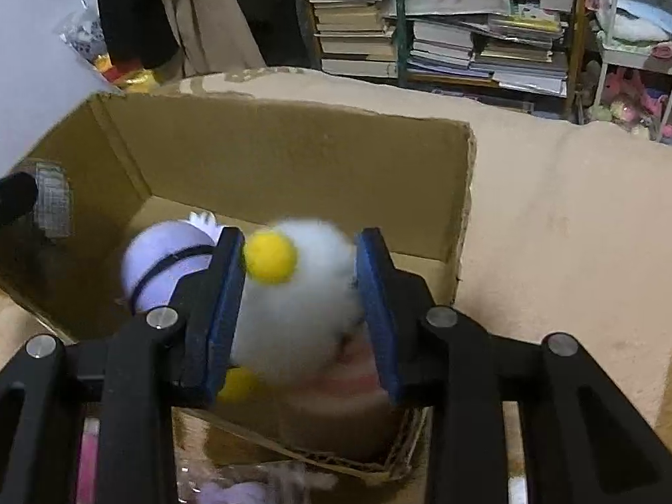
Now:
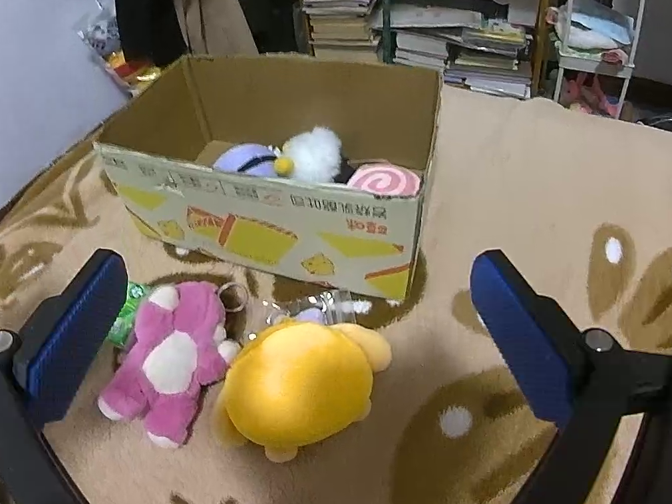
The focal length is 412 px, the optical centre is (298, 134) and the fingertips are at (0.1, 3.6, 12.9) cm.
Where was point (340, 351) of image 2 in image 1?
out of view
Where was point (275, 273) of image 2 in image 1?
[211, 414]
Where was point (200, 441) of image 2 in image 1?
out of view
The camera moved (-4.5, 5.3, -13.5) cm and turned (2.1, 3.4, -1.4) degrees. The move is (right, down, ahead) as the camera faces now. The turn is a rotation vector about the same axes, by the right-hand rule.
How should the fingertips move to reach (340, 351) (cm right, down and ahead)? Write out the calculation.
Same point in image 1: out of view, so can't triangulate
Depth by eye ≈ 21.3 cm
Right of the camera ≈ 2.4 cm
Down from the camera ≈ 12.5 cm
From the fingertips = (right, down, depth) − fingertips = (2.4, 12.5, 21.3) − (0.1, 3.6, 12.9) = (2.3, 8.9, 8.4) cm
Would the fingertips close on that exact spot? no
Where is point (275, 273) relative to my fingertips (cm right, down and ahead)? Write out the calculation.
Same point in image 1: (211, 414)
Lens distortion: too large to triangulate
Depth by eye ≈ 30.7 cm
Right of the camera ≈ -1.8 cm
Down from the camera ≈ 10.8 cm
From the fingertips = (right, down, depth) − fingertips = (-1.8, 10.8, 30.7) − (0.1, 3.6, 12.9) = (-1.9, 7.2, 17.8) cm
Would the fingertips close on that exact spot? no
